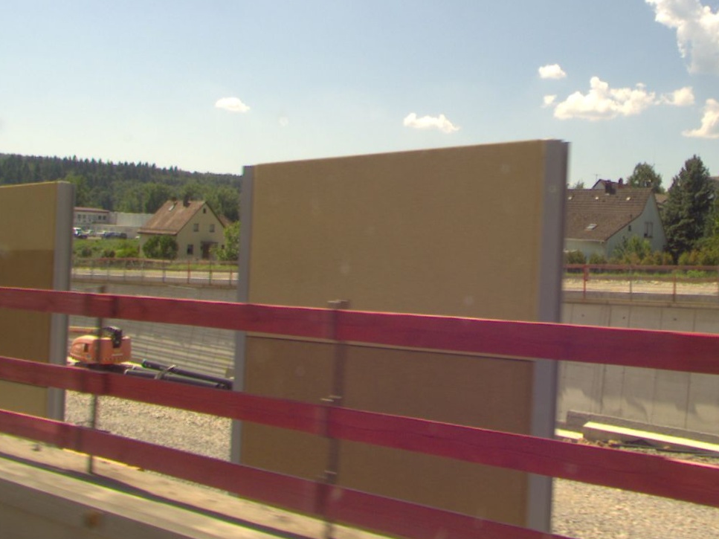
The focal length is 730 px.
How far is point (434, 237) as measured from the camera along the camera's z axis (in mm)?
9174

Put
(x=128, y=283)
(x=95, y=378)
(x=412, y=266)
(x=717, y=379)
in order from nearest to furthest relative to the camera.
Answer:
(x=412, y=266) → (x=717, y=379) → (x=95, y=378) → (x=128, y=283)

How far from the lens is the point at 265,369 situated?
435 inches

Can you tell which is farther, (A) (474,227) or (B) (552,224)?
(A) (474,227)

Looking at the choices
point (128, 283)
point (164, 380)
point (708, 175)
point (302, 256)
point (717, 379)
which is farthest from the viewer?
point (708, 175)

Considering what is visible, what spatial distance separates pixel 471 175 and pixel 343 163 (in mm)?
2039

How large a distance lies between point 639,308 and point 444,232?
22344 millimetres

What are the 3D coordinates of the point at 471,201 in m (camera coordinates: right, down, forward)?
(1.37, -0.80, 8.82)

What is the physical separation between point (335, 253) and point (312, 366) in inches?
62.1

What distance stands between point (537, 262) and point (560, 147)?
4.28 ft

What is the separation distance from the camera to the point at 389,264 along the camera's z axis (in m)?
9.61

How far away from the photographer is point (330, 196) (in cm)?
1022

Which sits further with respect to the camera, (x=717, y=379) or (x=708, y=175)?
(x=708, y=175)

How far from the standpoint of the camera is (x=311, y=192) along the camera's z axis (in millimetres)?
10446

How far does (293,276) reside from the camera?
10.7 m

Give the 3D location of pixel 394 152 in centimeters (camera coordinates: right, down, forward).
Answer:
(47, -147, 953)

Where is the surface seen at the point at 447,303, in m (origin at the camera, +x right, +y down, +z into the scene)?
(1.12, 0.40, 9.04)

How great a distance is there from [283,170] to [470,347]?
12.7 feet

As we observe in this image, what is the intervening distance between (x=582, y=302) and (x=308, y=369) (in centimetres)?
2233

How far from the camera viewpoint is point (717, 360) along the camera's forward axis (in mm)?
26645

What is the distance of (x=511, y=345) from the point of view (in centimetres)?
848

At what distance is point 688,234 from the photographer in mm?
68504
